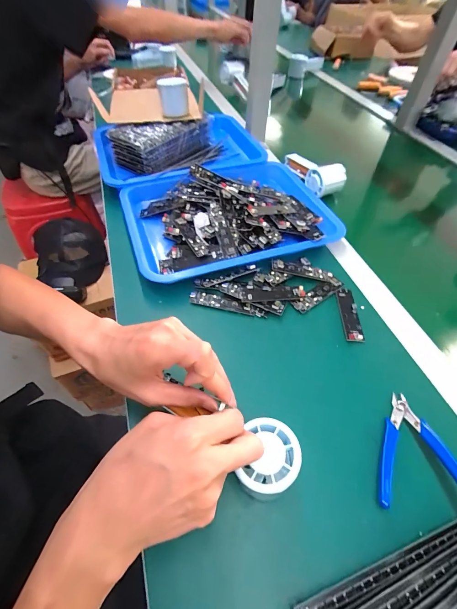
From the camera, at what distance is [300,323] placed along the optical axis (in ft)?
1.332

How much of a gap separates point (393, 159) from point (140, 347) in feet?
3.692

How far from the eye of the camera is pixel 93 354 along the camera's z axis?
26.9cm

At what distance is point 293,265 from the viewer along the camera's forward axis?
44.9 cm

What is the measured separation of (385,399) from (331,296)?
153 millimetres

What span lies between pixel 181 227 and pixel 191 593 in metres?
0.419

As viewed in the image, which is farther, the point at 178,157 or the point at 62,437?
the point at 178,157

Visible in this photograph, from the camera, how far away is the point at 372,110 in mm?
973

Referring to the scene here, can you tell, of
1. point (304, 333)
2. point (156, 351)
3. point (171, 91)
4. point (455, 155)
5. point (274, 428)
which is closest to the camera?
point (156, 351)

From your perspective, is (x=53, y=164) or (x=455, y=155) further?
(x=53, y=164)

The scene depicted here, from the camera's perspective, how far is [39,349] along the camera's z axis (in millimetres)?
1174

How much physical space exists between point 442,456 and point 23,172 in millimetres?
1301

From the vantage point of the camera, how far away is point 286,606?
23.9cm

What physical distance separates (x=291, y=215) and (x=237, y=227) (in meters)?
0.107

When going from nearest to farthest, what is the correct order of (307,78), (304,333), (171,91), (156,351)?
(156,351), (304,333), (171,91), (307,78)

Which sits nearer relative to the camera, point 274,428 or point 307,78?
point 274,428

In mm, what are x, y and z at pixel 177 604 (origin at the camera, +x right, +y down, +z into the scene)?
(-40, 236, 236)

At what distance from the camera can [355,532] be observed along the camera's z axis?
273 millimetres

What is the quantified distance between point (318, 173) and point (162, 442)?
552 mm

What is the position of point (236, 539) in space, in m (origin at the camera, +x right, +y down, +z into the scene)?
(0.007, 0.207, 0.265)

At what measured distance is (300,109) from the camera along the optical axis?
1.102m

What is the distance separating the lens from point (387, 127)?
0.930 meters

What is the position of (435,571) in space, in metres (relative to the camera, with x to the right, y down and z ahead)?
(0.151, 0.196, 0.220)
